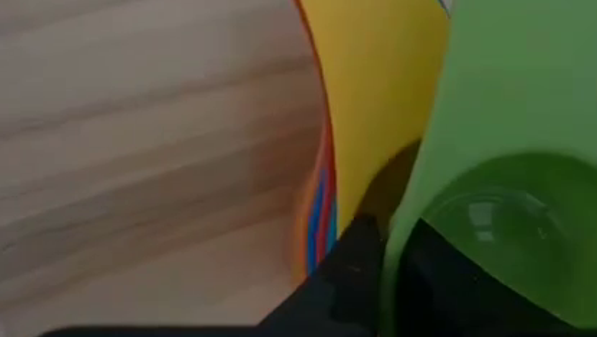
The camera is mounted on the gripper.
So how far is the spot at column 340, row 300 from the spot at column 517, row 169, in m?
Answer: The distance separating the spot at column 340, row 300 and the spot at column 517, row 169 is roughly 0.062 meters.
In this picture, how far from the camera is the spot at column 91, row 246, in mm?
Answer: Relative to the camera, the spot at column 91, row 246 sits at a depth of 153 millimeters.
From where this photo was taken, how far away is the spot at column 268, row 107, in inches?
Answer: The estimated depth of the spot at column 268, row 107 from the camera is 6.6 inches.
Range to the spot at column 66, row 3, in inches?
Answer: The spot at column 66, row 3 appears at a camera distance of 6.0 inches.
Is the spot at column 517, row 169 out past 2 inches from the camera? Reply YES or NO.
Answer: YES
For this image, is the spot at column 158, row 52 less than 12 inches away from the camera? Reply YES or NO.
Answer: YES
